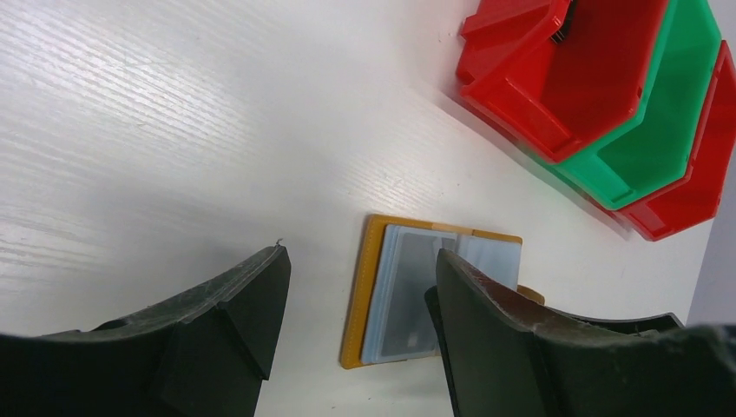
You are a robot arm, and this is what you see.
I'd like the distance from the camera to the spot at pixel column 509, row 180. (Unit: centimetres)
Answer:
Approximately 32.4 cm.
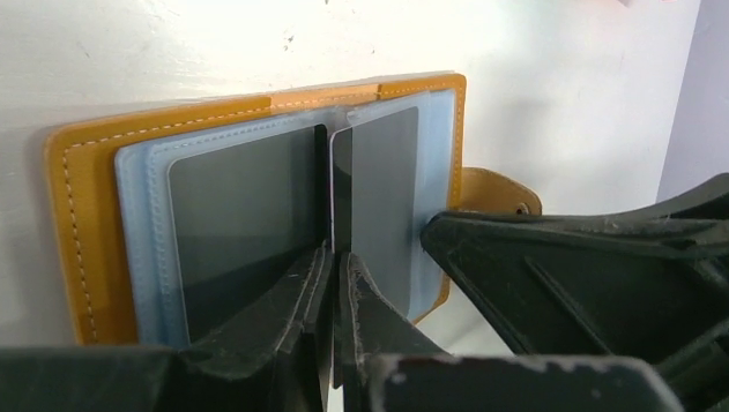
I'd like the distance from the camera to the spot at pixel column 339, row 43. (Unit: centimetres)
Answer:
Approximately 15.0 cm.
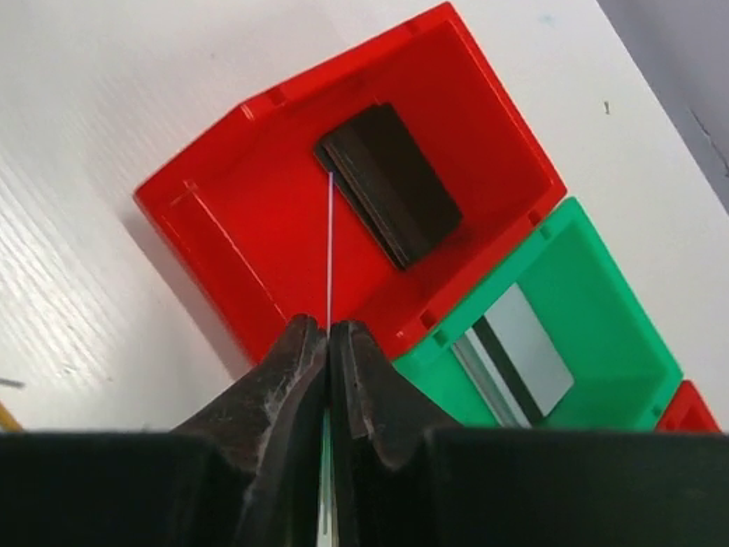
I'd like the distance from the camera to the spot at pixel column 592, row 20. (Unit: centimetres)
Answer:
Approximately 49.9 cm.
